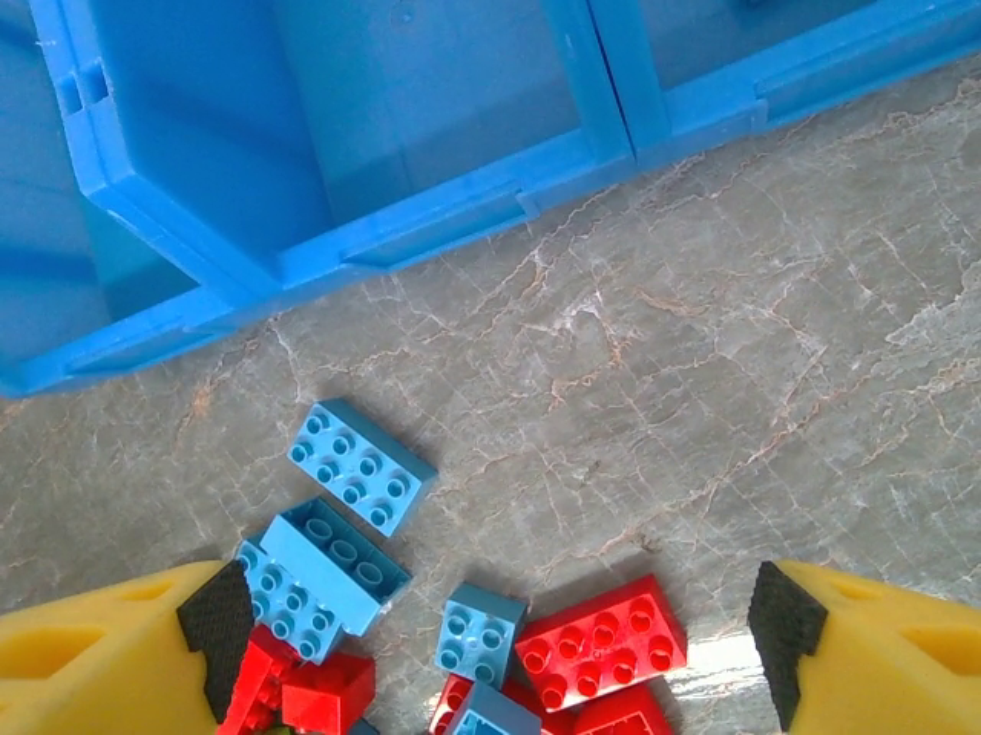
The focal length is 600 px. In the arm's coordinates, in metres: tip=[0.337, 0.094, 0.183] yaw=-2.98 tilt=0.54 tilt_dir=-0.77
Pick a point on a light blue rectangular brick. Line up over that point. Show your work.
Light blue rectangular brick: pixel (308, 539)
Going straight down, the gripper lands at: (631, 434)
Offset right in the image ≈ -0.137 m
Offset up in the image ≈ -0.050 m
Image right, in the arm's axes = (cos(yaw), sin(yaw)) = (cos(-2.98), sin(-2.98)) = (-0.987, -0.161)
Image up, in the arm's axes = (-sin(yaw), cos(yaw)) = (0.161, -0.987)
Move = offset right × image right + offset up × image up = -0.137 × (-0.987, -0.161) + (-0.050) × (0.161, -0.987) = (0.127, 0.071) m
New position = tip + move = (0.337, 0.094) + (0.127, 0.071) = (0.464, 0.165) m
Distance to move = √(0.127² + 0.071²) = 0.145 m
Lined up to begin with (within 0.02 m)? 0.145 ≥ 0.02, so no
